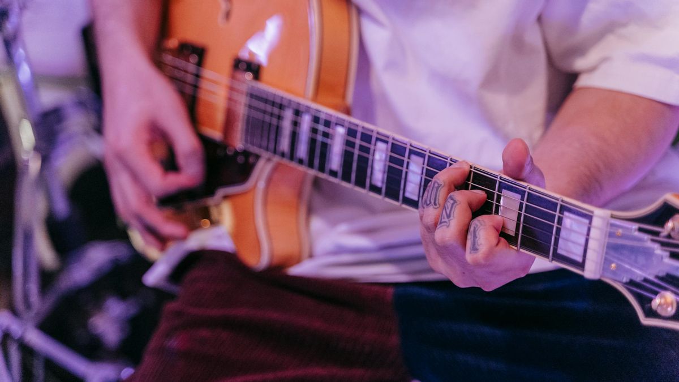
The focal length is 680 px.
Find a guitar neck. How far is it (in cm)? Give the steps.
Location: (407, 172)
Edges: (244, 109), (587, 240)
Apparent size = √((587 − 244)² + (240 − 109)²) = 367 px
Actual size ≈ 30.0 cm
Depth = focal length × actual size ÷ apparent size = 680 × 30.0 ÷ 367 = 55.6 cm
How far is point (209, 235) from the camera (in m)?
0.789
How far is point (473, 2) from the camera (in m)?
0.616
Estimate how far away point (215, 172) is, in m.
0.775
